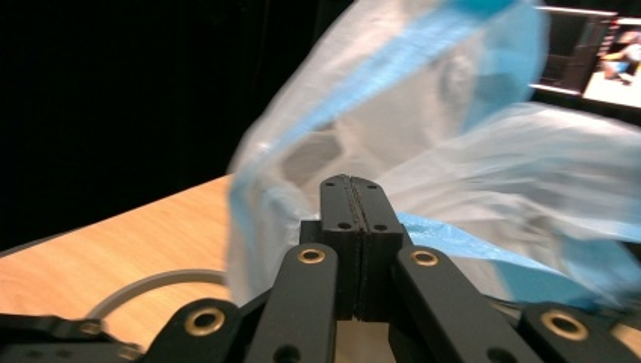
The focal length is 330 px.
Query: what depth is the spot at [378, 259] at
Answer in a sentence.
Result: It's about 81 mm away.
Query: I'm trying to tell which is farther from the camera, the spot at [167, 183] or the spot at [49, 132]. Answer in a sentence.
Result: The spot at [167, 183] is farther.
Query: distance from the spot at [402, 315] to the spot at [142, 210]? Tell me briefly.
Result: About 595 mm, straight-line.
